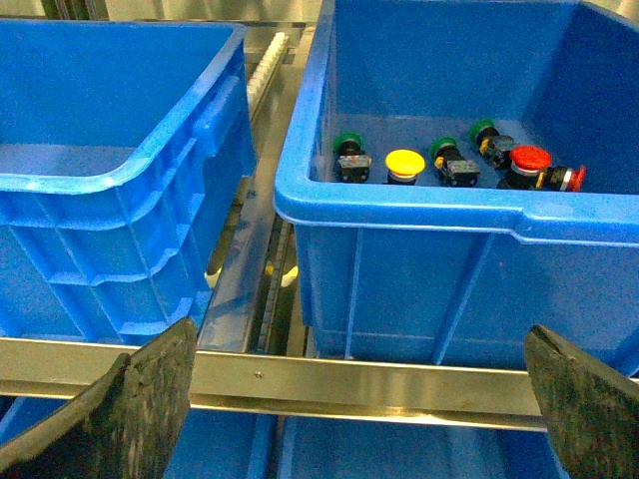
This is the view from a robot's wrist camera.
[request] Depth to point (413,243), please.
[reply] around 205 mm
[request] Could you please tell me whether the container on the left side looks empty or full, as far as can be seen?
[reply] The visible part of the container on the left looks empty.
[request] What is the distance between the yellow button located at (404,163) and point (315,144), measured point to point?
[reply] around 219 mm
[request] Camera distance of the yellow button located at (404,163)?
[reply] around 431 mm
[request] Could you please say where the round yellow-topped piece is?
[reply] In the right-hand blue bin
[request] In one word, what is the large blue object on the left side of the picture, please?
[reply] Bin
